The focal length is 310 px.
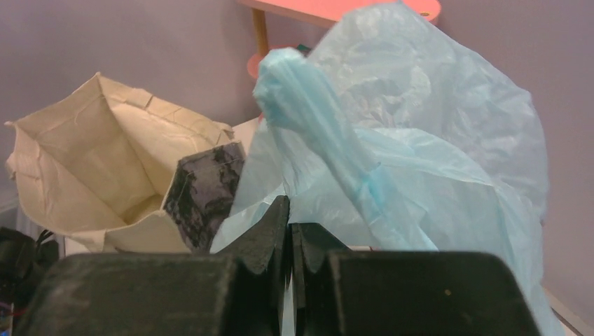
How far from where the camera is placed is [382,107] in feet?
0.61

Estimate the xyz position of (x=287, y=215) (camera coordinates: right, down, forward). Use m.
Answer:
(-0.003, 0.018, 0.118)

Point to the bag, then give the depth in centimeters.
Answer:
(420, 140), 15.6 centimeters

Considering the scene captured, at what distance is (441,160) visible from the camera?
0.493 feet

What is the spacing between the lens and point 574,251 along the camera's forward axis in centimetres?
46.4

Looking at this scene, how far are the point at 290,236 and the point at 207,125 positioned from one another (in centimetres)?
38.6

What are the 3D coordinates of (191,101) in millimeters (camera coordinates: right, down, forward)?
(-271, -173, 798)

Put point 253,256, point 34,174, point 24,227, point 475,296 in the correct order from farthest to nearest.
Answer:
point 24,227, point 34,174, point 253,256, point 475,296

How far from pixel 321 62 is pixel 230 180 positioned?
8.76 inches

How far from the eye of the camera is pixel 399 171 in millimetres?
146

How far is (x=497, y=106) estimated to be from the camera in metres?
0.19

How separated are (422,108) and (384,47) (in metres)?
0.05

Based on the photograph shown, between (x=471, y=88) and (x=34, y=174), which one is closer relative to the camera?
(x=471, y=88)

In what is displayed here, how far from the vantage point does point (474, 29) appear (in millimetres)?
464

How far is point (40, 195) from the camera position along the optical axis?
367mm

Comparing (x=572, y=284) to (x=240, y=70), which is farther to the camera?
(x=240, y=70)

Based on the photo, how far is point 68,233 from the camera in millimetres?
308

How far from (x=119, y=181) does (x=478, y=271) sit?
66.3cm
